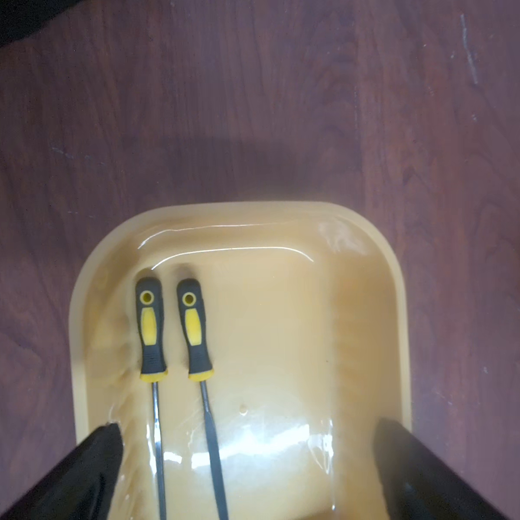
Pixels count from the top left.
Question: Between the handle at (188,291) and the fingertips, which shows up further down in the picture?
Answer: The fingertips.

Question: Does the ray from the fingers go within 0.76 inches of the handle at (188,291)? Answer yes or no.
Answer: No.

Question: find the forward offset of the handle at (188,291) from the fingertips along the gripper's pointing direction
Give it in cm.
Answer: Around 9.9 centimetres.

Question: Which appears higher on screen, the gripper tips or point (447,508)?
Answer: The gripper tips.

